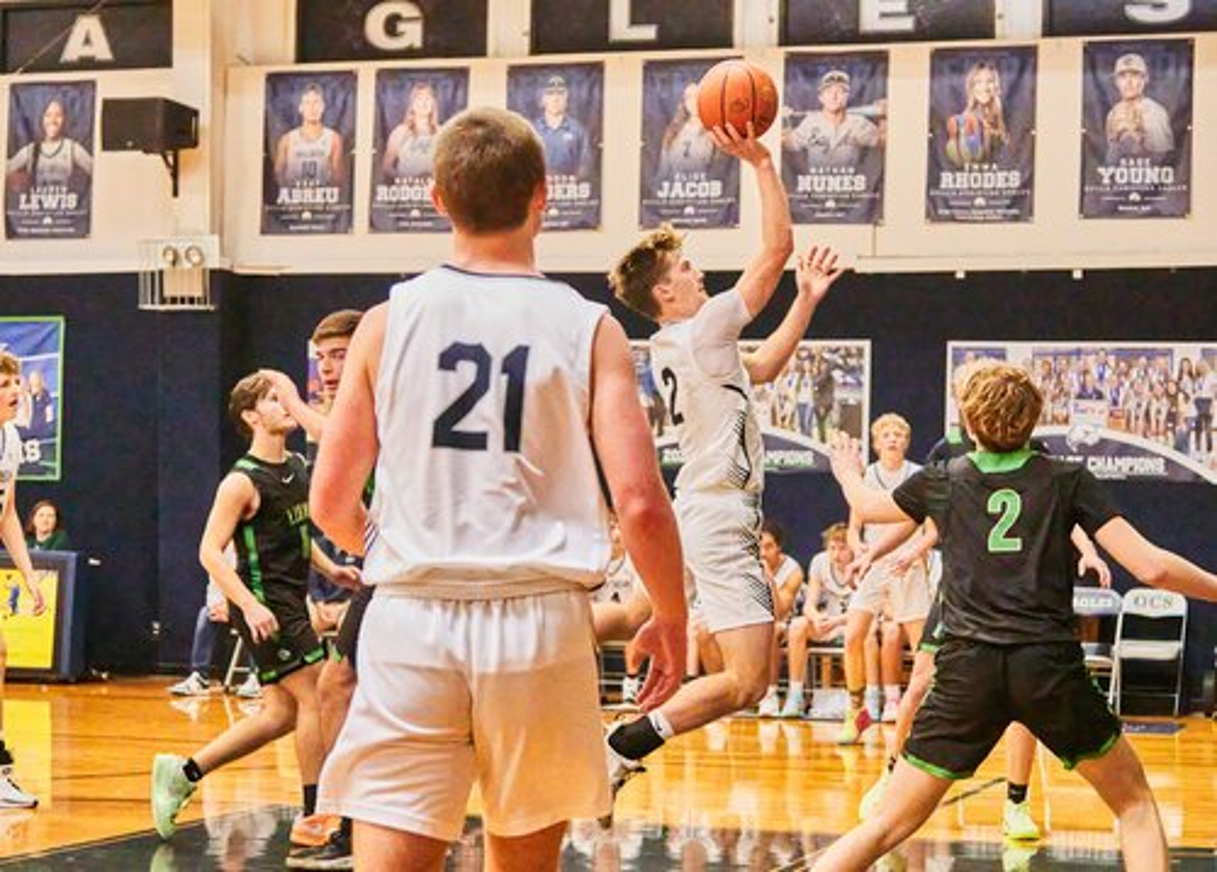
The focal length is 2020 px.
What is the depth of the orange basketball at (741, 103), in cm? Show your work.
Edge pixels: (695, 98), (778, 98)
Physical size: about 30.1 cm
Apparent size = 778 - 695 = 83 px
Depth = focal length * physical size / apparent size = 2020 * 30.1 / 83 = 732.6 cm
